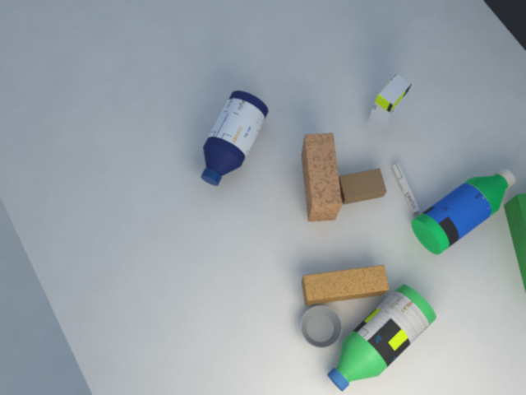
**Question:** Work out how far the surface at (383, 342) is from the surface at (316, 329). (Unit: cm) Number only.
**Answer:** 11

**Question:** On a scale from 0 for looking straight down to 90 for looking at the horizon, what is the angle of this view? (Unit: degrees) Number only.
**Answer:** 19

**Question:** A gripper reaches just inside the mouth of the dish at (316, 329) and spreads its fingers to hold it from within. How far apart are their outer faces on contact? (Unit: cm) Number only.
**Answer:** 6

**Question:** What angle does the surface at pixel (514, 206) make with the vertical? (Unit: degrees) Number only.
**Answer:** 0

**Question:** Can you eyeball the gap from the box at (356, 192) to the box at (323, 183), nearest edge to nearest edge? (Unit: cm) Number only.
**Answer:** 1

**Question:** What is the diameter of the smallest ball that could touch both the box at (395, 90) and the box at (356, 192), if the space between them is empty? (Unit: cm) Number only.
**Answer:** 7

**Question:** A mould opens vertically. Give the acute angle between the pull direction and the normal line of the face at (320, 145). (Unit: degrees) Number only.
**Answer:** 0

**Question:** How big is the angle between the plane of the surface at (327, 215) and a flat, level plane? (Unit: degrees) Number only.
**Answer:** 90

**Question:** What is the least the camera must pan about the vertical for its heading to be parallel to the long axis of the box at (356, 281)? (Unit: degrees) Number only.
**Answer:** 82

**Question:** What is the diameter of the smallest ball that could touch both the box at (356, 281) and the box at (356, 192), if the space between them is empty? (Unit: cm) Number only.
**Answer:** 11

